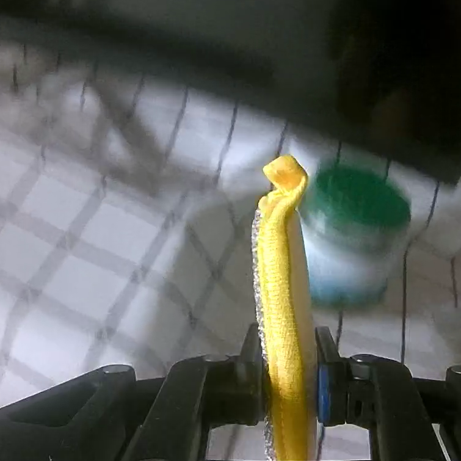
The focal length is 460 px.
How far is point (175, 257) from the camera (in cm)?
24.4
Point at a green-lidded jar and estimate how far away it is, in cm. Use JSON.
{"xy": [353, 214], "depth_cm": 25.7}
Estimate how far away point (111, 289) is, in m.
0.222
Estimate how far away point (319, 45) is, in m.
0.263
